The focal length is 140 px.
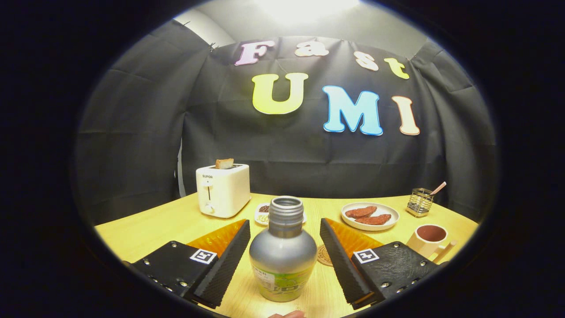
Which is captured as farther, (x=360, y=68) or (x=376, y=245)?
(x=360, y=68)

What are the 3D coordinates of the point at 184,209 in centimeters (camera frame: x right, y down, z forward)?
(-36.0, 18.0, 39.3)

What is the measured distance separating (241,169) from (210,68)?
90.7 centimetres

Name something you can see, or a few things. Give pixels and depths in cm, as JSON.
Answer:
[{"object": "square black-and-white tag", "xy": [203, 256], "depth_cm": 6.1}]

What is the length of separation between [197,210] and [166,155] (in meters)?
0.488

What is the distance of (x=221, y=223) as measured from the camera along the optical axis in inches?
13.67

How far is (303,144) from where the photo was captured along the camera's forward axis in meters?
0.664

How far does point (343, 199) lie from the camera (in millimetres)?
593

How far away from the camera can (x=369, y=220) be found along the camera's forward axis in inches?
13.36

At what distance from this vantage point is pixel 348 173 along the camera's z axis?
0.650 m

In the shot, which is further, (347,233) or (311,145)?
(311,145)

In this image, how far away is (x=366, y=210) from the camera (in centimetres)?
40.3

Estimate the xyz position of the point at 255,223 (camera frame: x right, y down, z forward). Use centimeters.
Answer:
(-8.8, 18.9, 36.7)

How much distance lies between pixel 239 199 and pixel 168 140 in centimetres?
62.5

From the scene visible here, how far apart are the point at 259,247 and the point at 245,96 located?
786mm

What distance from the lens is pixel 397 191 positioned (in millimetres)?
626

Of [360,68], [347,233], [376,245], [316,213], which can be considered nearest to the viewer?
[376,245]

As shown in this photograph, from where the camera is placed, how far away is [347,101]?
627 mm
